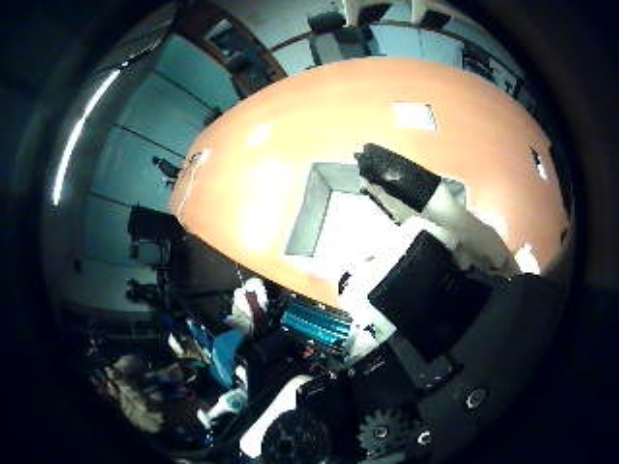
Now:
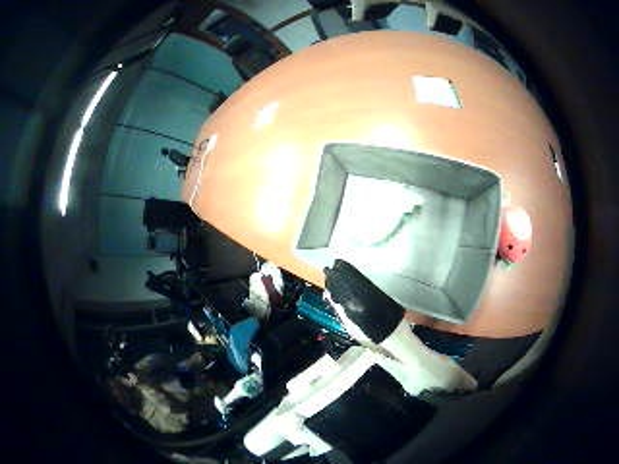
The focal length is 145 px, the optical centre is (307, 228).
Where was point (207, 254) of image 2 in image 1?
[190, 269]
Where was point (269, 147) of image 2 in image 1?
[260, 164]
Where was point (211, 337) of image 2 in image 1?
[193, 351]
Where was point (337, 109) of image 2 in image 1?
[324, 132]
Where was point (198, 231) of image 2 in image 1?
[182, 245]
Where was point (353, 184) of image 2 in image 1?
[336, 199]
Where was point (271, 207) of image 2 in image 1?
[259, 220]
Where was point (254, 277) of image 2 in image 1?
[238, 293]
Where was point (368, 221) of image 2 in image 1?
[349, 232]
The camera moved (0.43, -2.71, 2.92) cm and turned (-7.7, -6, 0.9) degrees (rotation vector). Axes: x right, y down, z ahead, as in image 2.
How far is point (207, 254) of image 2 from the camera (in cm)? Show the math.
Same point in image 1: (190, 269)
Lens distortion: too large to triangulate
Estimated depth ≈ 293.3 cm
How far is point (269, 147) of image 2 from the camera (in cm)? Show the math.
Same point in image 1: (260, 164)
Lens distortion: too large to triangulate
Estimated depth ≈ 60.2 cm
